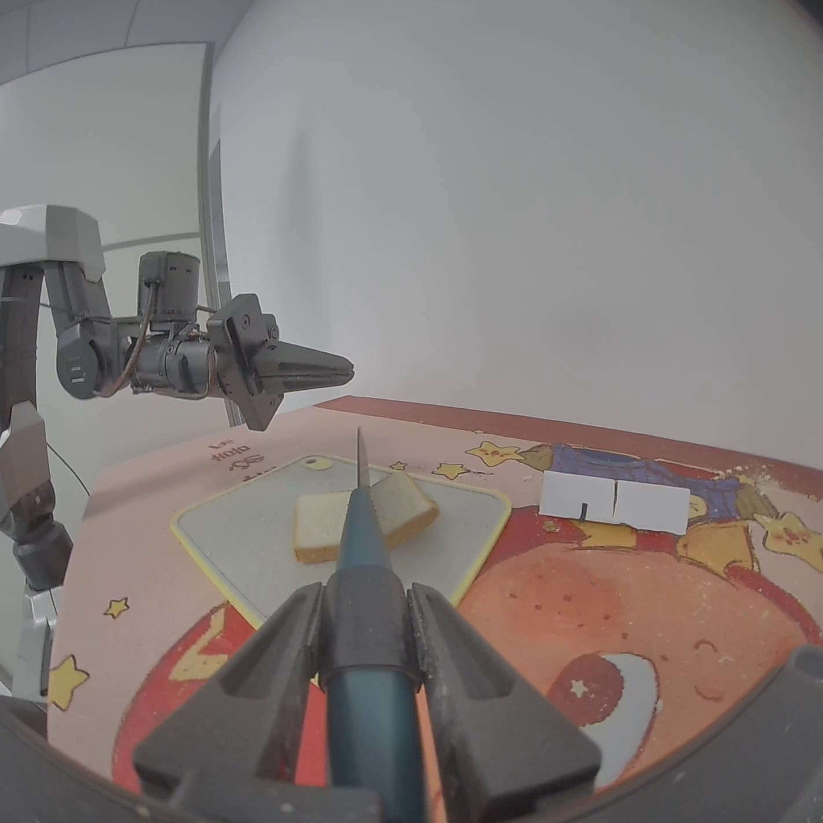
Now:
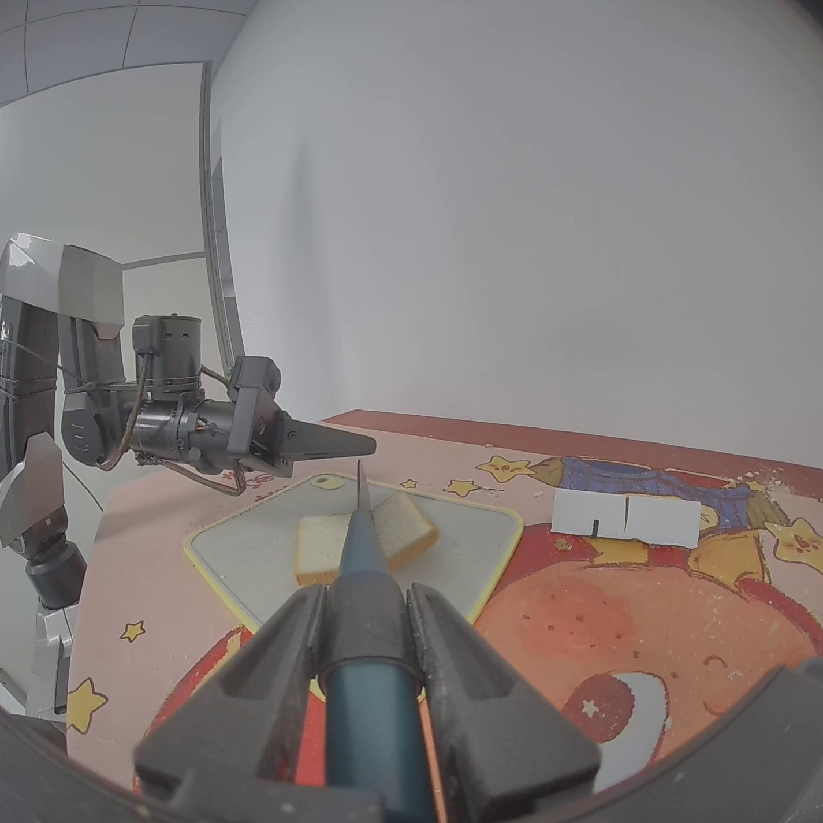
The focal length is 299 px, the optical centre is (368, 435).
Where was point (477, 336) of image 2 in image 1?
[470, 324]
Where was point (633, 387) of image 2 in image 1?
[624, 379]
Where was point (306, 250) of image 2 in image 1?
[302, 234]
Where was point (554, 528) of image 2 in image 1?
[542, 511]
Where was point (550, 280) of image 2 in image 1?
[545, 270]
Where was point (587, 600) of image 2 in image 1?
[574, 581]
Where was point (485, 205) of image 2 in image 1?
[483, 193]
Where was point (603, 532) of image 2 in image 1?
[591, 516]
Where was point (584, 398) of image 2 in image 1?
[575, 388]
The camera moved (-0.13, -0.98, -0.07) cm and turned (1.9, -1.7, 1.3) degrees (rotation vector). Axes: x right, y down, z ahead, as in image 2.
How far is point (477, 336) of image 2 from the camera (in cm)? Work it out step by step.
Same point in image 1: (470, 324)
Lens distortion: small
With the camera's turn undone = (470, 324) rotated by (-1.9, 1.7, -1.3) degrees = (476, 332)
Parallax in y = 332 - 336 = -4 px, too small to triangulate
Depth by eye ≈ 48.8 cm
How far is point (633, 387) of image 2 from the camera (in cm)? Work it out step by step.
Same point in image 1: (624, 379)
Lens distortion: too large to triangulate
Depth by eye ≈ 32.2 cm
